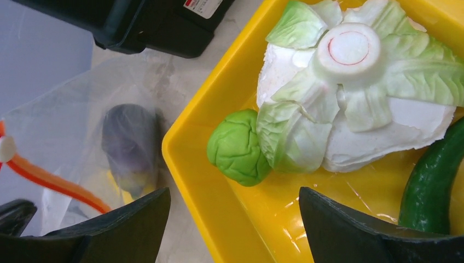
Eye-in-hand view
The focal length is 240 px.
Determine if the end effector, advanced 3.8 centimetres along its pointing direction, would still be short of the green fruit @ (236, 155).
Yes
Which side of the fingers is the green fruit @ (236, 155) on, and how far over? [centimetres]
My estimate is 0.3 centimetres right.
